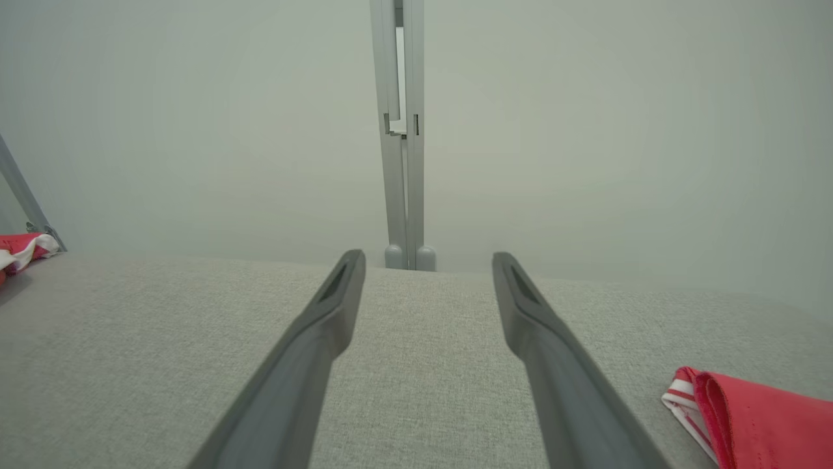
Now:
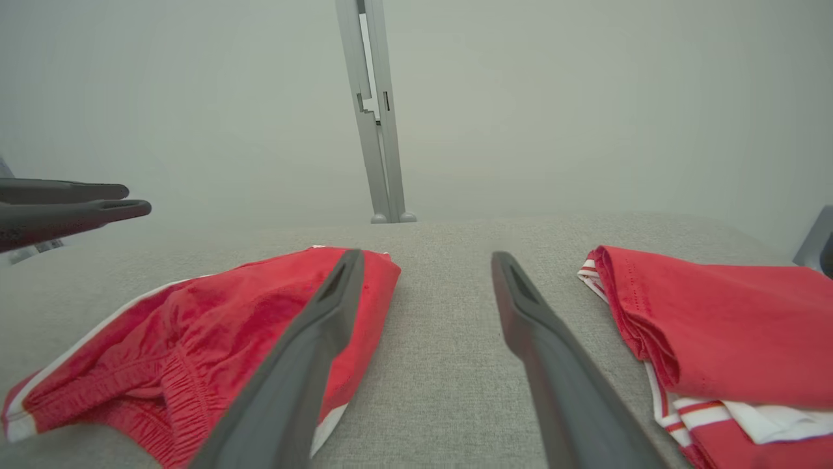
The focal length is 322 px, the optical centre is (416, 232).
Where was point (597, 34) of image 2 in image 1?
[664, 73]
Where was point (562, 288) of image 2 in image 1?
[643, 419]
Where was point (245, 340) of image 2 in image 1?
out of view
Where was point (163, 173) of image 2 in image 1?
[167, 178]
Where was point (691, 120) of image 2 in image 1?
[760, 178]
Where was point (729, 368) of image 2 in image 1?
out of view
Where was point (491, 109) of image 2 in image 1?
[532, 144]
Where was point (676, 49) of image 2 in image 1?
[753, 98]
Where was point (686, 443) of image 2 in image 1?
out of view
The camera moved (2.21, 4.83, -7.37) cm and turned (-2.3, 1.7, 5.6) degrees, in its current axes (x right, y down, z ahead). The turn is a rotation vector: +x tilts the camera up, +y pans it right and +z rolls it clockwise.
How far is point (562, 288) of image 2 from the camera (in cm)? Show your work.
Match in image 1: (643, 419)
Lens distortion: small
Without the rotation = (643, 419) rotated by (2.3, -1.7, -5.6) degrees = (640, 377)
Parallax in y = 377 − 288 = 89 px
Pixels from centre = 377 − 232 = 145 px
Depth = (focal length × move down − pixels from centre × move ahead) / parallax = (322 × 4.83 − 145 × (-7.37)) / 89 = (1555.26 − (-1068.65)) / 89 = 2623.91 / 89 = 29.5 cm
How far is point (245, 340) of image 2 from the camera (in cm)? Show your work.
Match in image 1: out of view, so can't triangulate
Estimated depth ≈ 19.1 cm
